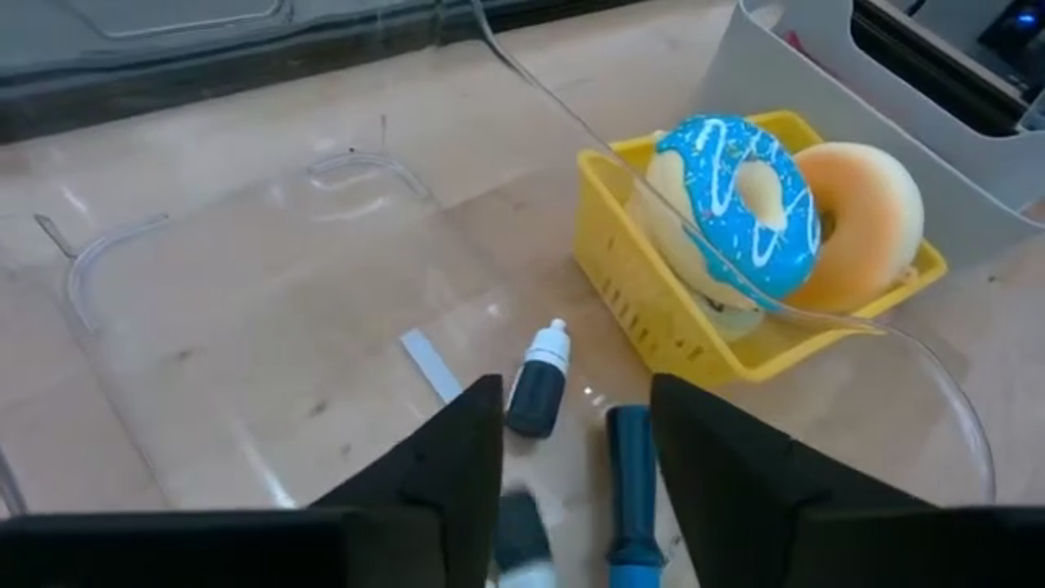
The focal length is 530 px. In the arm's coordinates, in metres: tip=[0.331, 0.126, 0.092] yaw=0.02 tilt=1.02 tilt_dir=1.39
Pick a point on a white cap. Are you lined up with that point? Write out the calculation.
White cap: at (549, 348)
Where the gripper would land, going straight down: (469, 515)
Gap right in the picture ≈ 0.024 m
Gap up in the picture ≈ 0.061 m
Picture right, in the arm's axes = (cos(yaw), sin(yaw)) = (cos(0.02), sin(0.02)) = (1.000, 0.020)
Picture up, in the arm's axes = (-sin(yaw), cos(yaw)) = (-0.020, 1.000)
Move = gap right × picture right + gap up × picture up = 0.024 × (1.000, 0.020) + 0.061 × (-0.020, 1.000) = (0.023, 0.061) m
Target = tip + move = (0.331, 0.126) + (0.023, 0.061) = (0.354, 0.187) m
Length of the move = √(0.023² + 0.061²) = 0.065 m
Lined up (within 0.02 m)? 0.065 ≥ 0.02, so no
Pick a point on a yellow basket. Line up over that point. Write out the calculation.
Yellow basket: at (683, 350)
Where the gripper would land, going straight down: (469, 515)
Gap right in the picture ≈ 0.070 m
Gap up in the picture ≈ 0.056 m
Picture right, in the arm's axes = (cos(yaw), sin(yaw)) = (cos(0.02), sin(0.02)) = (1.000, 0.020)
Picture up, in the arm's axes = (-sin(yaw), cos(yaw)) = (-0.020, 1.000)
Move = gap right × picture right + gap up × picture up = 0.070 × (1.000, 0.020) + 0.056 × (-0.020, 1.000) = (0.069, 0.057) m
Target = tip + move = (0.331, 0.126) + (0.069, 0.057) = (0.400, 0.183) m
Length of the move = √(0.069² + 0.057²) = 0.089 m
Lined up already (within 0.02 m)? 0.089 ≥ 0.02, so no
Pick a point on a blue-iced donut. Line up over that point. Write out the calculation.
Blue-iced donut: at (768, 242)
Where the gripper would land, going straight down: (469, 515)
Gap right in the picture ≈ 0.093 m
Gap up in the picture ≈ 0.087 m
Picture right, in the arm's axes = (cos(yaw), sin(yaw)) = (cos(0.02), sin(0.02)) = (1.000, 0.020)
Picture up, in the arm's axes = (-sin(yaw), cos(yaw)) = (-0.020, 1.000)
Move = gap right × picture right + gap up × picture up = 0.093 × (1.000, 0.020) + 0.087 × (-0.020, 1.000) = (0.091, 0.089) m
Target = tip + move = (0.331, 0.126) + (0.091, 0.089) = (0.422, 0.215) m
Length of the move = √(0.091² + 0.089²) = 0.127 m
Lined up already (within 0.02 m)? 0.127 ≥ 0.02, so no
